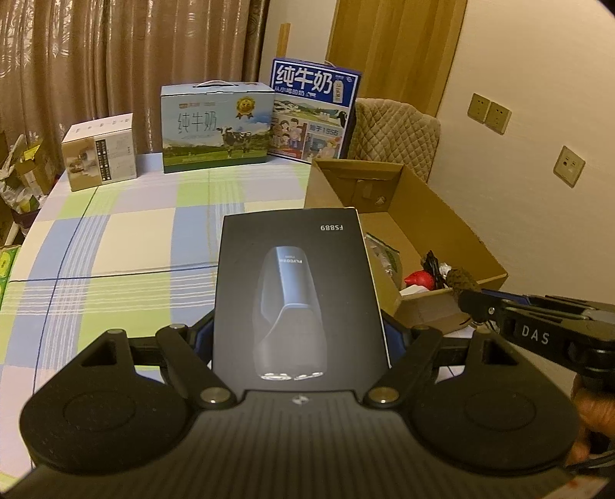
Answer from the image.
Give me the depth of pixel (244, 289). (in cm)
Around 13.2 cm.
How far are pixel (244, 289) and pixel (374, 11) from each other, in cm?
Around 88.6 cm.
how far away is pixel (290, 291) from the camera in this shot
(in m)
Around 0.130 m.
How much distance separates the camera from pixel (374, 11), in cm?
Around 61.2 cm.
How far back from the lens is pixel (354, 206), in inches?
Around 24.0 in.
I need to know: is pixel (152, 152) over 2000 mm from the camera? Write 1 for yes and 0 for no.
0
